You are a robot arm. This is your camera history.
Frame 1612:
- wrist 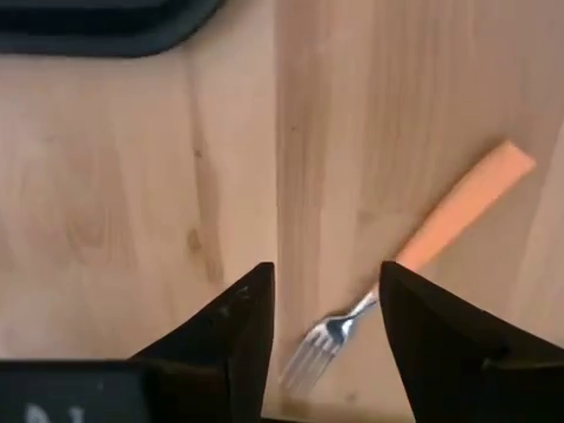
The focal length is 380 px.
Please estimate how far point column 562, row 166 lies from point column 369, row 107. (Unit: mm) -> 106 millimeters
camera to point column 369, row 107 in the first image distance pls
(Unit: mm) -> 197 millimeters
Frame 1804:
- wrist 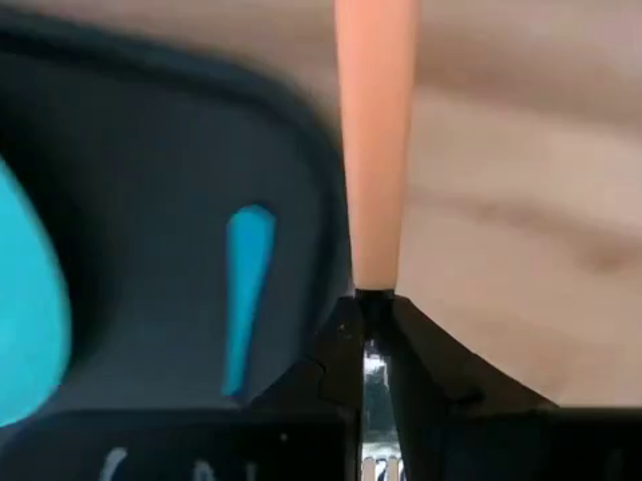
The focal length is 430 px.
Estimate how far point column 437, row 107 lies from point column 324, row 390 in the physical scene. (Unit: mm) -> 155 millimeters
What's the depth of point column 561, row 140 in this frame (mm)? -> 177 millimeters
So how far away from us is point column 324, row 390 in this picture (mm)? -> 61 millimeters
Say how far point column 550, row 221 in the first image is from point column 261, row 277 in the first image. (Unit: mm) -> 194 millimeters
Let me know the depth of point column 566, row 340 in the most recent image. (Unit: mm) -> 208 millimeters
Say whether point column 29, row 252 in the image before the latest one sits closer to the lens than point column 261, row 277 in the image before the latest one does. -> no
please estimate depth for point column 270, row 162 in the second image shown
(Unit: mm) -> 207 millimeters
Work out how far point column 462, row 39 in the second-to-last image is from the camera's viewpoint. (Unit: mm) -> 177 millimeters
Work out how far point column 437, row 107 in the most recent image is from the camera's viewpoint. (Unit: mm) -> 184 millimeters
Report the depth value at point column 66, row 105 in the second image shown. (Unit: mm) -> 222 millimeters
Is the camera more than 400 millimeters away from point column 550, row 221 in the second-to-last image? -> no
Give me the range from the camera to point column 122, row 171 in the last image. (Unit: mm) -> 228 millimeters
